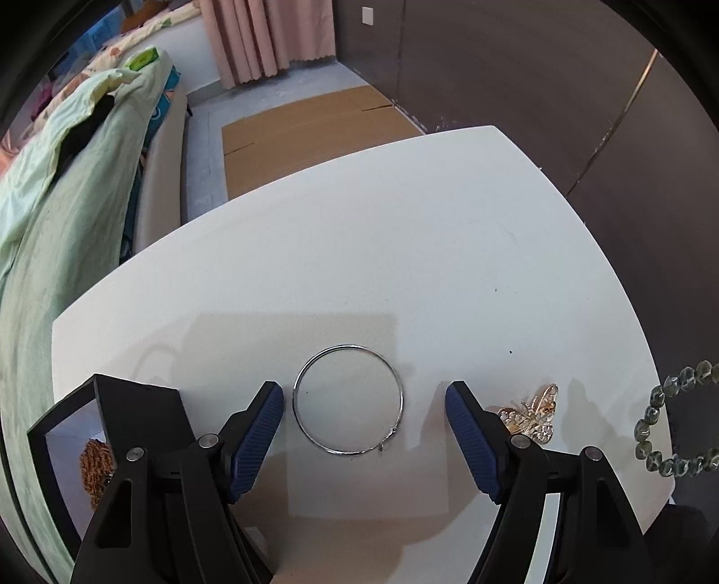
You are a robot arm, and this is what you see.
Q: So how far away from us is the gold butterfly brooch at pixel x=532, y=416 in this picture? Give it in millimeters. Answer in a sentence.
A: From the lens, the gold butterfly brooch at pixel x=532, y=416 is about 112 millimetres away.
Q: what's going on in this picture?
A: two black grippers with blue pads are over a white table with a thin silver ring-shaped bangle, a gold butterfly ornament, a beaded bracelet and an open black box, with a bed and a pink curtain behind.
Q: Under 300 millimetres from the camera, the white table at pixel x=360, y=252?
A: yes
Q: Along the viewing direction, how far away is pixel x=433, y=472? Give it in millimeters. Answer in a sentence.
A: The distance between the camera and pixel x=433, y=472 comes out to 109 millimetres.
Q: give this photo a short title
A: jewelry on a white table
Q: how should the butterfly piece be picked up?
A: grip it lightly so the delicate wings don't bend.
